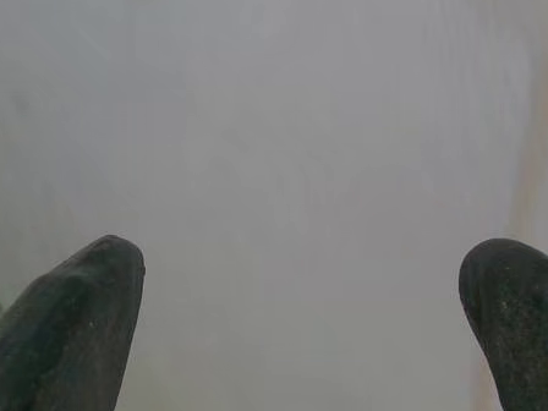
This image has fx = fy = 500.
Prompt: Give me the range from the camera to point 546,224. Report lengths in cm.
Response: Depth: 19.2 centimeters.

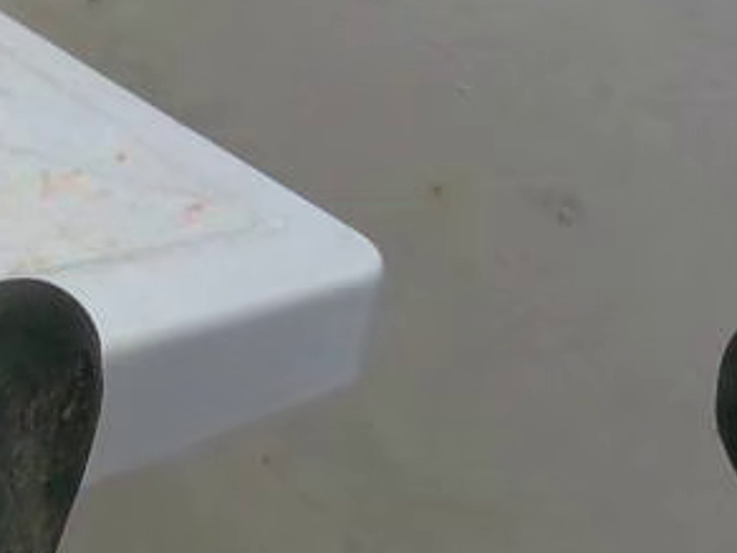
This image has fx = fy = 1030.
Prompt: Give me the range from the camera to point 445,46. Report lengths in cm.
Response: Depth: 54.0 centimeters.

